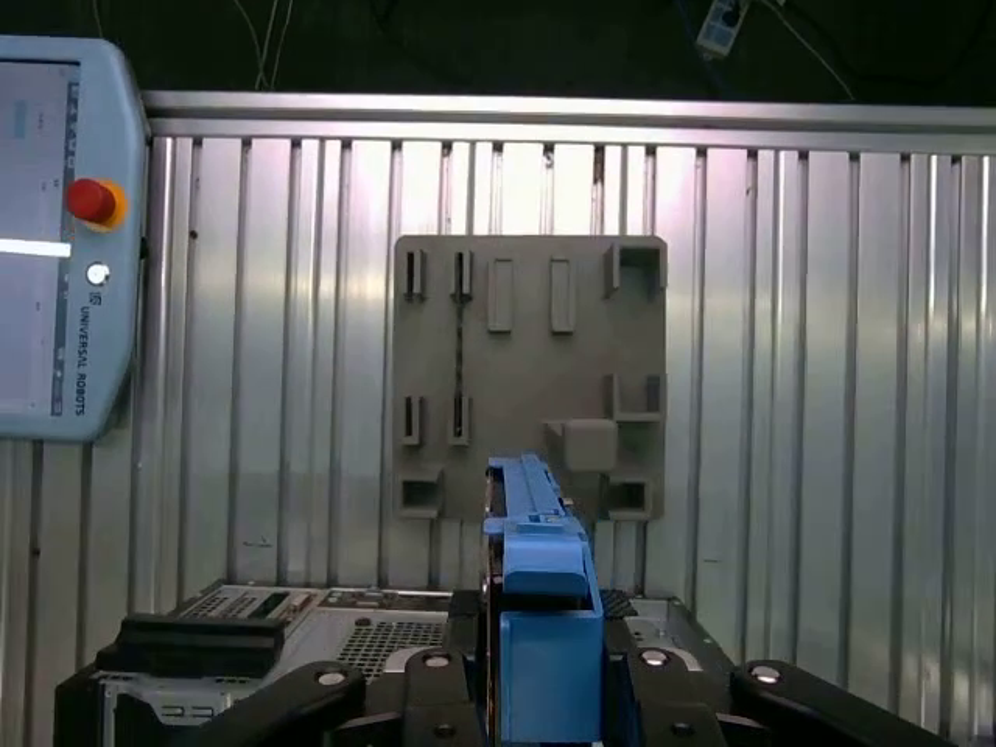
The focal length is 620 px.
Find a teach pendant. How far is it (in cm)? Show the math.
Position in the image: (55, 234)
Edges: (74, 39), (74, 441)
Apparent size = 441 - 39 = 402 px
Actual size ~ 29.6 cm
Distance from the camera = focal length * actual size / apparent size = 620 * 29.6 / 402 = 45.7 cm
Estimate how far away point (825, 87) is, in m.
1.31
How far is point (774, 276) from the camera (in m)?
0.48
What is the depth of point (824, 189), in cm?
48.0
